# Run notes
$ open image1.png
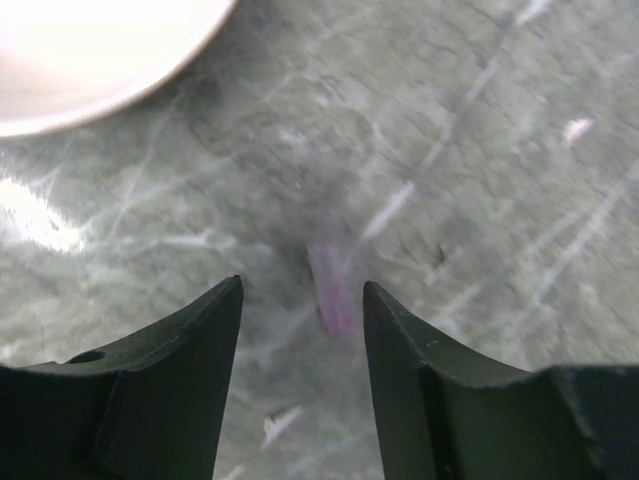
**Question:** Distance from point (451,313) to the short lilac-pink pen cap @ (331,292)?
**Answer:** 6 centimetres.

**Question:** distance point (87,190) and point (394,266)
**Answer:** 12 centimetres.

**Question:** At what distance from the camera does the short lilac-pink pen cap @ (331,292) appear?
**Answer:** 17 centimetres.

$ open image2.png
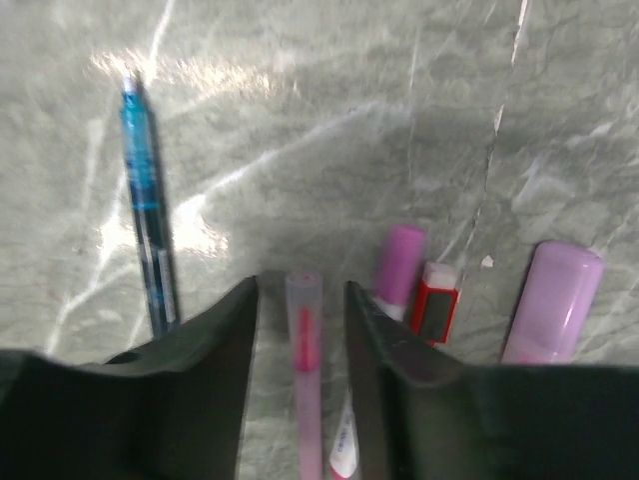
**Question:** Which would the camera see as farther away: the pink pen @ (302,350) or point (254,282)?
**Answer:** The pink pen @ (302,350).

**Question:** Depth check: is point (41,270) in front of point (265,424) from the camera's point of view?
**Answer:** Yes.

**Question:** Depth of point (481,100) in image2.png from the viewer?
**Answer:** 14 centimetres.

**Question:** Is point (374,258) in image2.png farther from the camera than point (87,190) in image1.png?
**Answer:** Yes.

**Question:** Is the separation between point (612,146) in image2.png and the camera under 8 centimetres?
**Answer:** No.

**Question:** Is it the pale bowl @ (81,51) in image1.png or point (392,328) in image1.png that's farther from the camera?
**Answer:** The pale bowl @ (81,51) in image1.png.

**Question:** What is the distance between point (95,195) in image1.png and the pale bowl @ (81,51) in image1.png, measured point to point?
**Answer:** 5 centimetres.

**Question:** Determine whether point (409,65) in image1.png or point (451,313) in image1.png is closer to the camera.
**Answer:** Point (409,65) in image1.png.

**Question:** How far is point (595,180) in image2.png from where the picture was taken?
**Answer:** 15 centimetres.

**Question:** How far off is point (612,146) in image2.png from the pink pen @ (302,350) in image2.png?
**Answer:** 15 centimetres.

